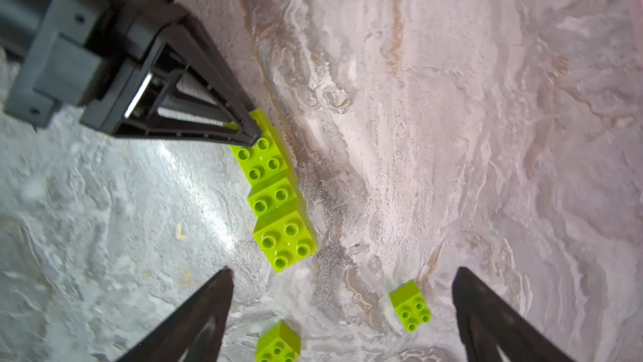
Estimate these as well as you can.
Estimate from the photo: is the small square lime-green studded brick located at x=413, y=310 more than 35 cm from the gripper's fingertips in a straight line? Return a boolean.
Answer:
False
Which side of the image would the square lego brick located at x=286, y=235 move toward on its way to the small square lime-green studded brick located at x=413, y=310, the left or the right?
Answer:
Right
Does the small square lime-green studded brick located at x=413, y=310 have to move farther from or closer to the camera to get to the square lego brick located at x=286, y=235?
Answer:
Closer
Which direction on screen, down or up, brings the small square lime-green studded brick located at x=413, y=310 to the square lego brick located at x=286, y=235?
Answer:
Up
